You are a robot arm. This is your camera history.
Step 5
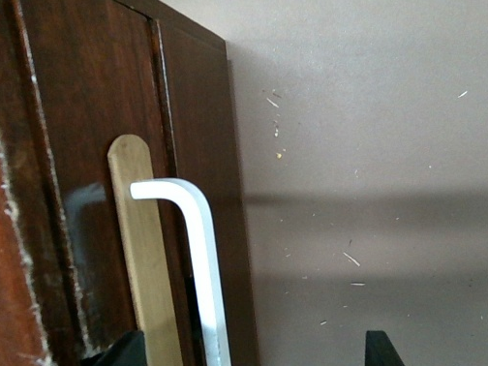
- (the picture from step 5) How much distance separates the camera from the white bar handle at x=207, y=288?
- Looks like 0.167m.
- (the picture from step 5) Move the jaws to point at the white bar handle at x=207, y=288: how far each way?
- Slide 0.021m to the left and 0.024m up.
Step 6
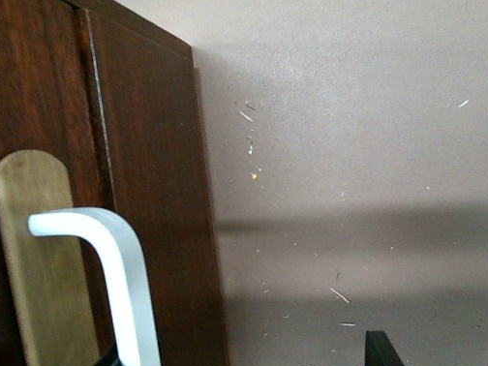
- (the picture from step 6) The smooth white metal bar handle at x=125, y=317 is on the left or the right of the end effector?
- The smooth white metal bar handle at x=125, y=317? left.
